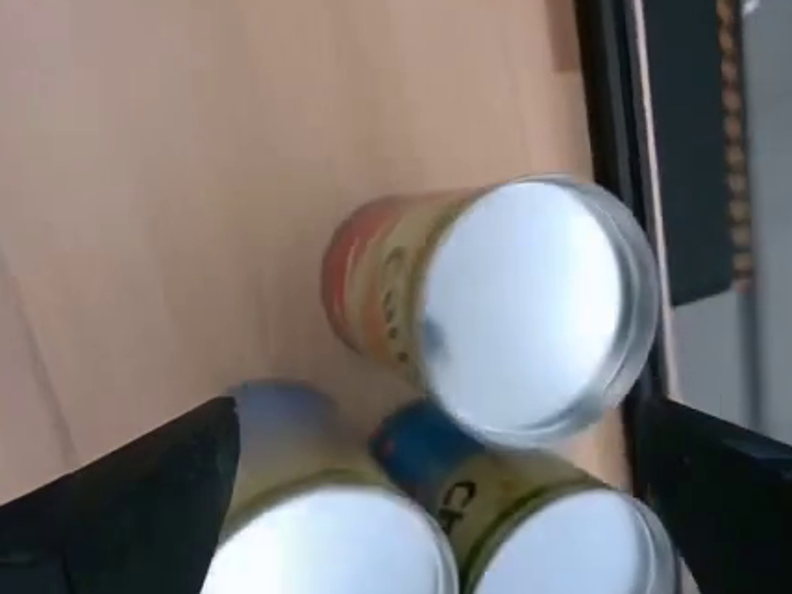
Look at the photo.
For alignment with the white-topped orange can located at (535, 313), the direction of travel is right.
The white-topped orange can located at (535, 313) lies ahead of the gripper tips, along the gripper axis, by 0.04 metres.
